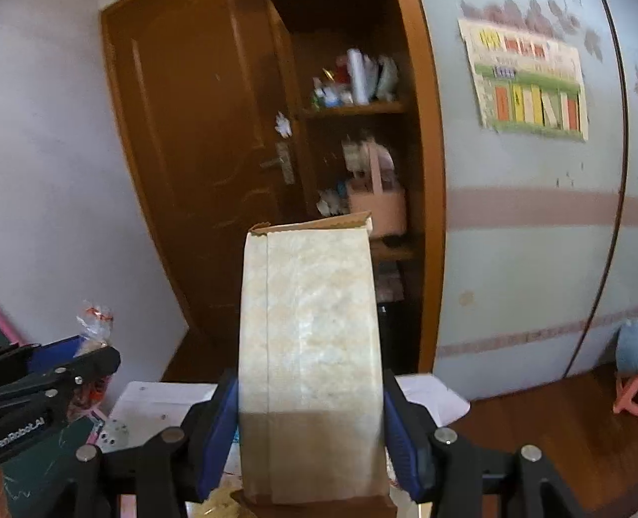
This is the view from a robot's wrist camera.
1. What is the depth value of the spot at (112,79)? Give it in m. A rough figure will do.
I'd estimate 1.09 meters.
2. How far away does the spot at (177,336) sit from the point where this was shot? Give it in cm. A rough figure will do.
Depth: 161 centimeters.
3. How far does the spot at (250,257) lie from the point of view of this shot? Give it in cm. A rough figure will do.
Its depth is about 13 centimeters.
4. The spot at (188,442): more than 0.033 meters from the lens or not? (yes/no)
yes
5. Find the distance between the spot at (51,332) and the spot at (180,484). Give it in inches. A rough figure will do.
Around 46 inches, point to point.
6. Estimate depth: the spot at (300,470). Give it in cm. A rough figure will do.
I'd say 9 centimeters.
